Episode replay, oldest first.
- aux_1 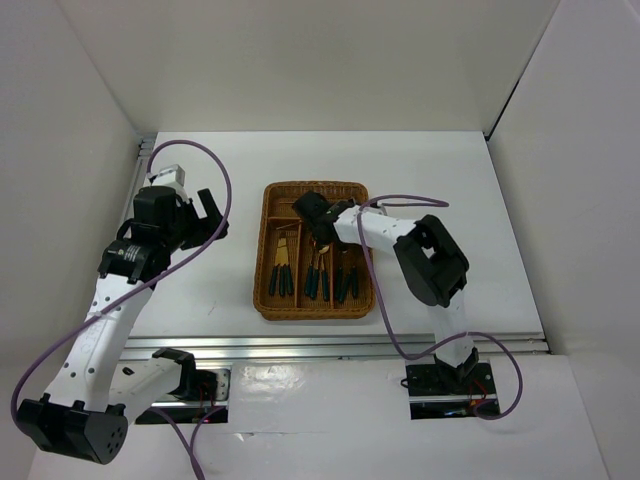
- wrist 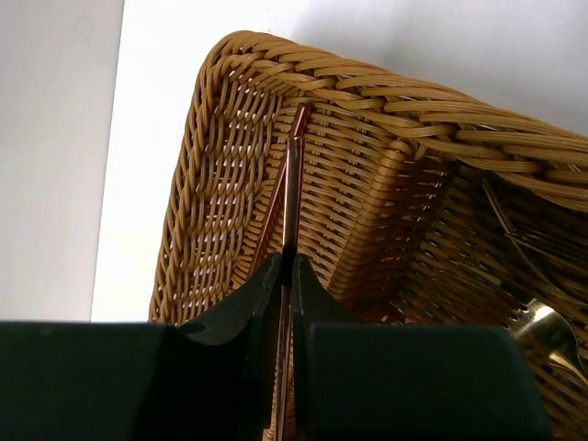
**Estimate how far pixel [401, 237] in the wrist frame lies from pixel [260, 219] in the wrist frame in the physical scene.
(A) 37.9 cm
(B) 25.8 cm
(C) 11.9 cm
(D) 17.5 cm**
(C)

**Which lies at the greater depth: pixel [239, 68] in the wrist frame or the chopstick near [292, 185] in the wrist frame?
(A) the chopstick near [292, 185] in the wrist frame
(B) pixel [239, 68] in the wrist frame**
(B)

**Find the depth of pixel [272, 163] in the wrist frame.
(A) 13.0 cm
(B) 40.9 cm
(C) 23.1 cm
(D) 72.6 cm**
(C)

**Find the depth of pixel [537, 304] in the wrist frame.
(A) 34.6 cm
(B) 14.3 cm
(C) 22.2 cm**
(B)

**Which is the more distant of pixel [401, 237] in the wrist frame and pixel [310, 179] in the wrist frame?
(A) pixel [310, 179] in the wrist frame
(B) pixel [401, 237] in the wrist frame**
(A)

